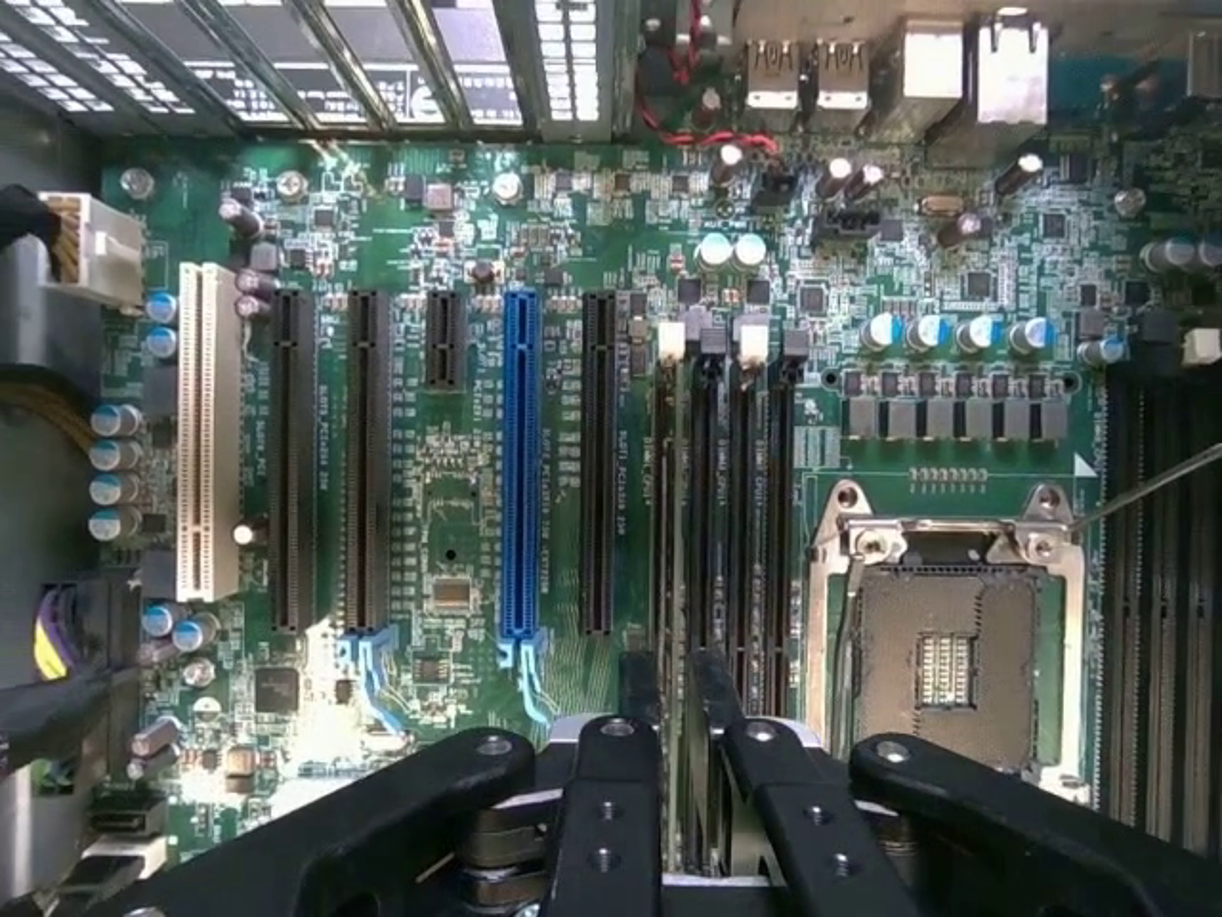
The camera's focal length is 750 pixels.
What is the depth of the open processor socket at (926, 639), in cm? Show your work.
Real span ~ 7.6 cm
Opposite edges: (808, 637), (1081, 643)
Apparent span = sqrt((1081 - 808)**2 + (643 - 637)**2) = 273 px
Distance from the camera = focal length * real span / apparent span = 750 * 7.6 / 273 = 20.9 cm
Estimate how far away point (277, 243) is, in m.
0.200
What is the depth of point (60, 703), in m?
0.142
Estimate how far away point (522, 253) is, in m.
0.201
